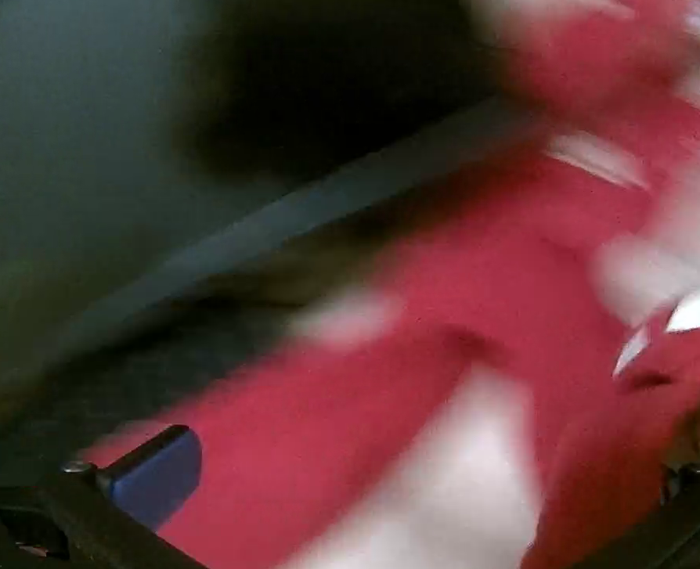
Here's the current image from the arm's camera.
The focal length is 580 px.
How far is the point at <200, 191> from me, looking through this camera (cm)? 31 centimeters
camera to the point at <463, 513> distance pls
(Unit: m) 0.24 meters
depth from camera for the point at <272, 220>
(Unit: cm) 32 centimeters
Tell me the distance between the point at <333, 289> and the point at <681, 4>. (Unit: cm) 32 centimeters
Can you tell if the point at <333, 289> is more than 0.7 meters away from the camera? No
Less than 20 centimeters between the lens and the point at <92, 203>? No
